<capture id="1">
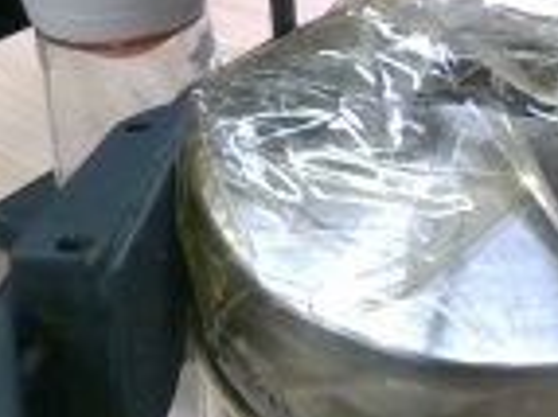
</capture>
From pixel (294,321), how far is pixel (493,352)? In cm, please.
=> 1.6 cm
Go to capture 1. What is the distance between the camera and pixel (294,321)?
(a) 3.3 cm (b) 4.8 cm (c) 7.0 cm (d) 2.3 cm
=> (c) 7.0 cm
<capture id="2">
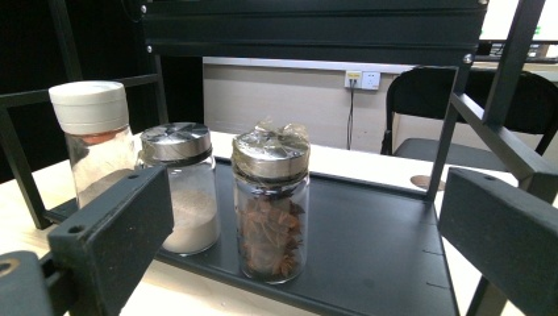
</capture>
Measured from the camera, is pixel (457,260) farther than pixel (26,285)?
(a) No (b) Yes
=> (b) Yes
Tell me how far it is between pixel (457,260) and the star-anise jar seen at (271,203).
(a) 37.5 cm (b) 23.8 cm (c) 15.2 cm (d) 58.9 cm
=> (b) 23.8 cm
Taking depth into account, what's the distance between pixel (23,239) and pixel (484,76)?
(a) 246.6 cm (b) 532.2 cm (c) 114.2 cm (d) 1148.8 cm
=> (c) 114.2 cm
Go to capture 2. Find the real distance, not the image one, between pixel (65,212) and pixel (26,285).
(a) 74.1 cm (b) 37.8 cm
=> (b) 37.8 cm
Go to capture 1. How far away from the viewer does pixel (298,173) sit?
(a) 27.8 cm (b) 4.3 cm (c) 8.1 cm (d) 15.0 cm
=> (c) 8.1 cm
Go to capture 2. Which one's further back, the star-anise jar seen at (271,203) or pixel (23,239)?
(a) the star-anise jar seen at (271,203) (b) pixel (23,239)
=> (b) pixel (23,239)
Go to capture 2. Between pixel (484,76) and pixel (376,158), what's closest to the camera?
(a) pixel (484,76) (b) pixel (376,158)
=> (b) pixel (376,158)
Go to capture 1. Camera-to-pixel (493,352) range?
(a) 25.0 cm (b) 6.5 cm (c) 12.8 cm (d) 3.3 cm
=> (b) 6.5 cm
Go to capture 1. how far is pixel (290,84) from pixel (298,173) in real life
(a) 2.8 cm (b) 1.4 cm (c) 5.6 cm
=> (b) 1.4 cm
